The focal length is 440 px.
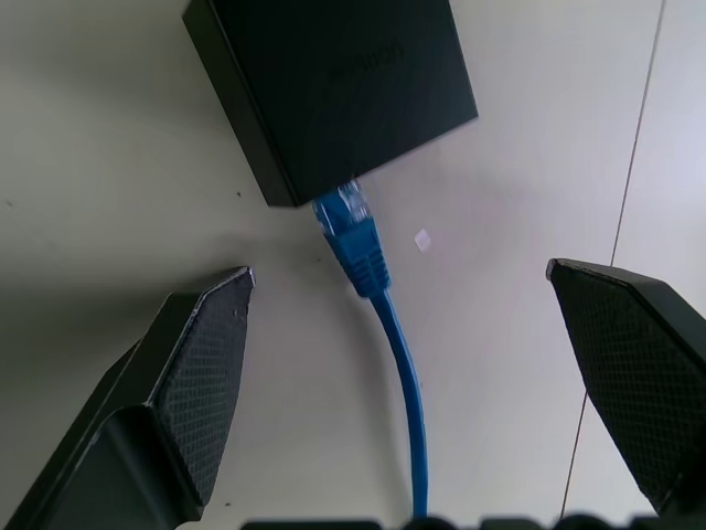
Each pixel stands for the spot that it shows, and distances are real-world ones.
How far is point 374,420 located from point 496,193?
0.081m

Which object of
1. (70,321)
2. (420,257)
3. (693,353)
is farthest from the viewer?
(420,257)

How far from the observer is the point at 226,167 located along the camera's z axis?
0.098 meters

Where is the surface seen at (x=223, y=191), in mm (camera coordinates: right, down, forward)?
(-28, -17, 99)

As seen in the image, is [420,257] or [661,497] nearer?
[661,497]

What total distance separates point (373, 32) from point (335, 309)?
0.220 feet

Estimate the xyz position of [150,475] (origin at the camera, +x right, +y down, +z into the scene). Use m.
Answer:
(-0.029, 0.031, 0.064)

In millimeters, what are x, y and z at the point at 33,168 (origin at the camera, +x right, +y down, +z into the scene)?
(-59, -18, 81)

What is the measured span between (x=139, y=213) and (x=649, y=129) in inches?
8.50

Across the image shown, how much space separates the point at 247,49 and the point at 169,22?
0.079 feet

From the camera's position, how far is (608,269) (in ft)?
0.287

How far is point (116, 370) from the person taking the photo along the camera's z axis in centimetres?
6.4

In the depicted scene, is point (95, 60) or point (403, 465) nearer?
point (95, 60)

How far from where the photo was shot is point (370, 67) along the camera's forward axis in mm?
88

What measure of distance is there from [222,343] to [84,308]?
0.033m

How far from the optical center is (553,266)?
0.335 feet

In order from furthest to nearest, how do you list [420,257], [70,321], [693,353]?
[420,257], [70,321], [693,353]

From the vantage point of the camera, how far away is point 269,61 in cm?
7.8

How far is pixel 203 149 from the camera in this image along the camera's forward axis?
95 mm

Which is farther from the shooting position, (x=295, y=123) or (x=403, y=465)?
(x=403, y=465)

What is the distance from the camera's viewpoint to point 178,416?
63mm

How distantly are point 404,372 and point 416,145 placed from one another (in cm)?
6.3

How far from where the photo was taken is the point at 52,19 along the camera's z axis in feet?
0.255
